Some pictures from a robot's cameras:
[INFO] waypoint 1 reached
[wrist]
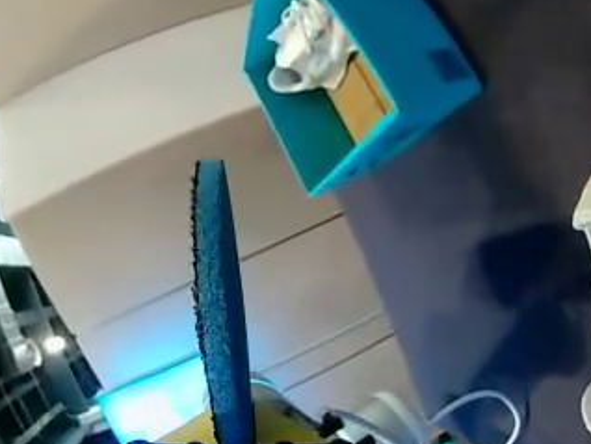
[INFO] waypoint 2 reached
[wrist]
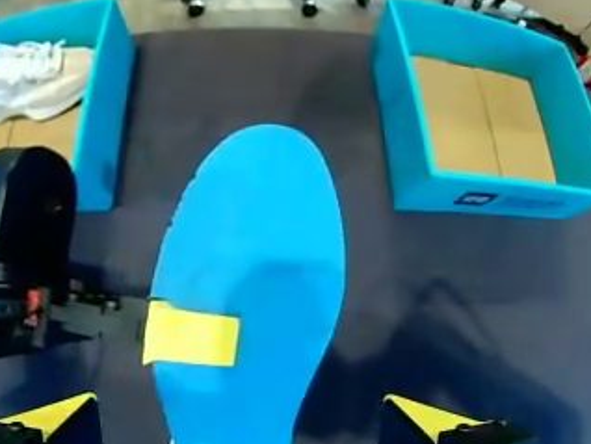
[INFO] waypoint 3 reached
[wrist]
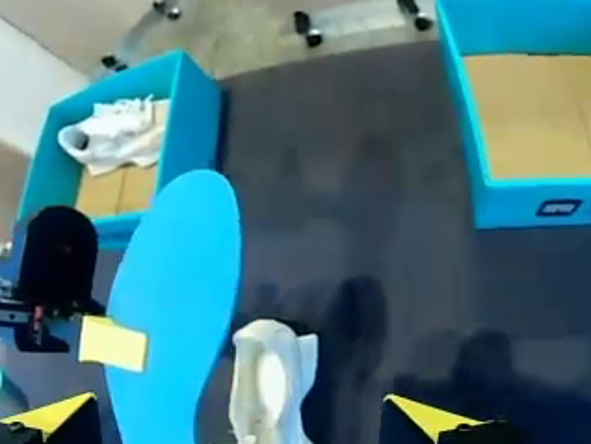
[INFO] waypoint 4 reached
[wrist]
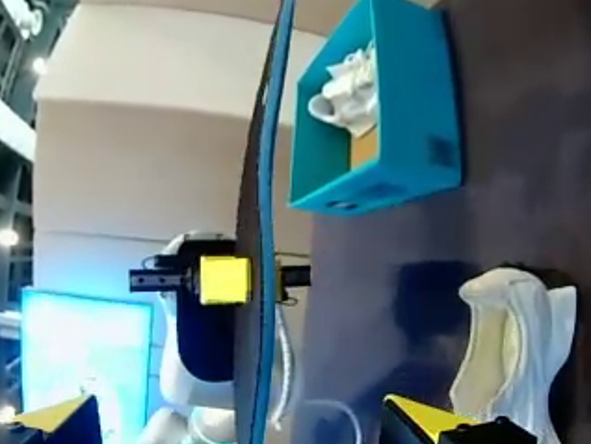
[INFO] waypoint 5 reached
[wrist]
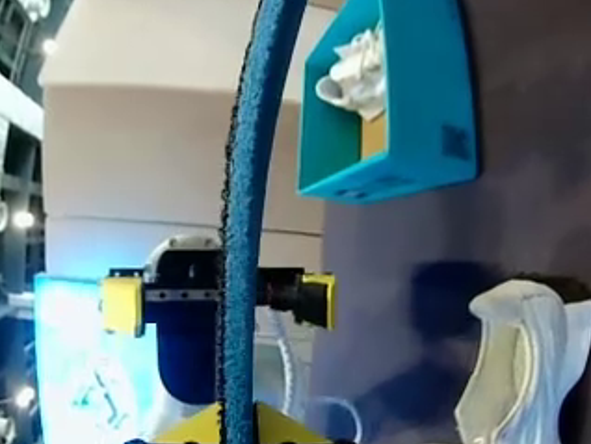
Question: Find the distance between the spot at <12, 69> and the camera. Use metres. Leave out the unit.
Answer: 4.8

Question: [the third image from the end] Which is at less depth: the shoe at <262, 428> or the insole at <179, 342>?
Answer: insole

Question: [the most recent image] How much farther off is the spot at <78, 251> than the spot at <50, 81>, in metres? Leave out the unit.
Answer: 0.4

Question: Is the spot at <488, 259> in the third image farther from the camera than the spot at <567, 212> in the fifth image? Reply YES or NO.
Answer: YES.

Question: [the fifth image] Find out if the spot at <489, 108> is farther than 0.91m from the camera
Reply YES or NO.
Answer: NO.

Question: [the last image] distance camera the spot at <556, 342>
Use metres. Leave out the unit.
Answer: 0.3

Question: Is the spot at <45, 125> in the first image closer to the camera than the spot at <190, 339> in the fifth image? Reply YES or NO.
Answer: NO.

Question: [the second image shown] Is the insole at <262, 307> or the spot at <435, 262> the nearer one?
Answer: insole at <262, 307>

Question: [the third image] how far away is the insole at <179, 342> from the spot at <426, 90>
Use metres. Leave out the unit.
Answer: 0.5

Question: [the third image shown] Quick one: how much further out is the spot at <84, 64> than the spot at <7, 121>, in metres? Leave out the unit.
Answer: 0.6

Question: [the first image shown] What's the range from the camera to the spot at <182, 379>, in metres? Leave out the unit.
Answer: 1.6

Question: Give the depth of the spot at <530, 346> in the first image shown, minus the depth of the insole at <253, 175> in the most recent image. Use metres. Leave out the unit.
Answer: 0.4

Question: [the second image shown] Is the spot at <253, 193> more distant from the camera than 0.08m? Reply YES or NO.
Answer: YES.

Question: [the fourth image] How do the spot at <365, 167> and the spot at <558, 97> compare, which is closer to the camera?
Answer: spot at <558, 97>

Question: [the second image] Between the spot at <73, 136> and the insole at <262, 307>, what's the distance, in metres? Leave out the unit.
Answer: 0.5

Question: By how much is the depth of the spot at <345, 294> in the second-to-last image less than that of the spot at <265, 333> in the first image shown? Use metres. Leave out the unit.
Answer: 1.1

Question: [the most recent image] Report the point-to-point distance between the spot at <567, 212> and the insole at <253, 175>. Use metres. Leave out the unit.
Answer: 0.4

